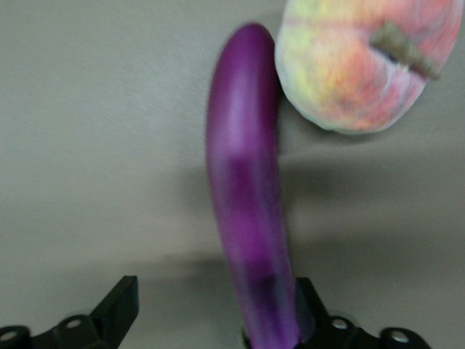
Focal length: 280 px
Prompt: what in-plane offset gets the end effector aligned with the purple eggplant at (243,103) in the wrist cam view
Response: Move 1.5 cm right and 10.2 cm up to align with the purple eggplant.

